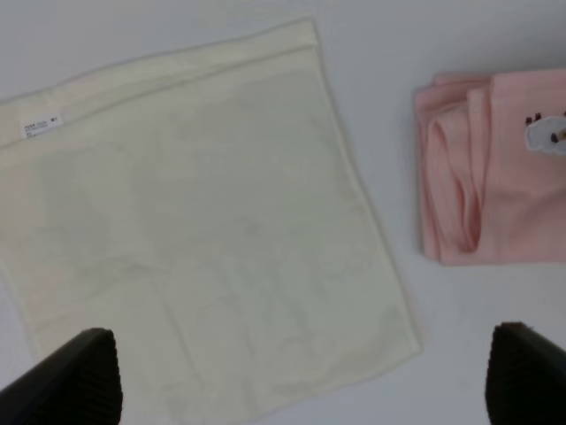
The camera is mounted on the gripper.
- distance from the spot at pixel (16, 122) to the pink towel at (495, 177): 32 cm
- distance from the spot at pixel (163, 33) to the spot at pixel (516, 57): 24 cm
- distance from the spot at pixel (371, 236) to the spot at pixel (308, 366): 10 cm
